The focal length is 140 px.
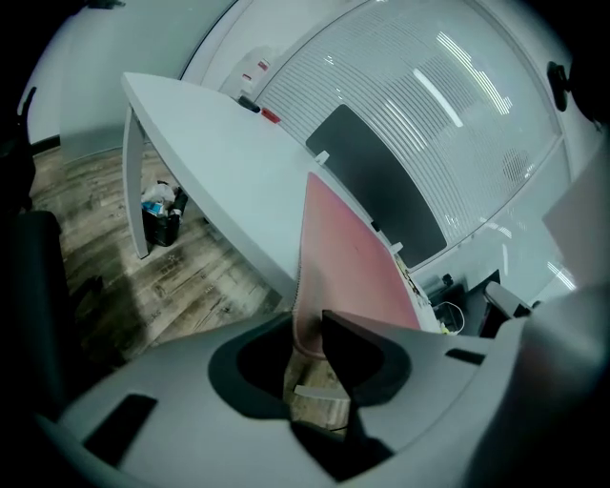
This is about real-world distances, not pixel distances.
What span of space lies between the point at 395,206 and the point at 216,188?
661 millimetres

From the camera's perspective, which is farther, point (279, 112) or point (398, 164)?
point (279, 112)

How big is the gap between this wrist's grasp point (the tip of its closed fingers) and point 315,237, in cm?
9.1

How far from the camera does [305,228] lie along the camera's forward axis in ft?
0.58

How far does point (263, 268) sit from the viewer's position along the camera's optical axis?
120 mm

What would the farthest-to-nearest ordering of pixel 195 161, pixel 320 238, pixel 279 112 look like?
pixel 279 112, pixel 320 238, pixel 195 161

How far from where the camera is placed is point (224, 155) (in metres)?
0.15

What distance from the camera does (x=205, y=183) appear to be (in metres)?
0.11

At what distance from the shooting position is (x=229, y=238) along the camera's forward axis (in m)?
0.12

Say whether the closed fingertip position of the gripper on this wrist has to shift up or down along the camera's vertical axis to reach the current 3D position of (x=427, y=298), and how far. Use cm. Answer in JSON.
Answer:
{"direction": "down", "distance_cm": 24.8}

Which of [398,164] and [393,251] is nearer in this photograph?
[398,164]

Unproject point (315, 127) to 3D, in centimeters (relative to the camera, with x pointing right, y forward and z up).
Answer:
(4.0, 52.7, 51.6)

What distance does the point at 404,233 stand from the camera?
1.963 feet

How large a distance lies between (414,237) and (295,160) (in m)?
0.62

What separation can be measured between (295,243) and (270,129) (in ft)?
1.49

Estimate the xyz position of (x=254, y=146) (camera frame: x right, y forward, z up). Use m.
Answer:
(-0.093, 0.220, 0.177)

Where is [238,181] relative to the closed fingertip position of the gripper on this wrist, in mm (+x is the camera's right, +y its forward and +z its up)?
(-80, 29, 122)

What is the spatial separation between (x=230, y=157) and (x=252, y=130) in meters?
0.20

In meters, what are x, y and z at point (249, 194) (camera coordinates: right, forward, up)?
(-0.059, 0.141, 0.053)

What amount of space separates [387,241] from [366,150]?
425mm

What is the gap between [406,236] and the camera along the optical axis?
602mm

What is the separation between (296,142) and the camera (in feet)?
1.78

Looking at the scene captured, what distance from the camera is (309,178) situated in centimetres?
31.9

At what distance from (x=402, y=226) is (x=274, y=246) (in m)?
0.67

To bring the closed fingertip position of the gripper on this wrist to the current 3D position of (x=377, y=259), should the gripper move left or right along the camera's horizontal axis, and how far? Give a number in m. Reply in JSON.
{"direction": "right", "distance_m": 0.161}

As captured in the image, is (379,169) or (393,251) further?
(393,251)

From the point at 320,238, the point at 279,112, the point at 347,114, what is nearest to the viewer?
the point at 320,238
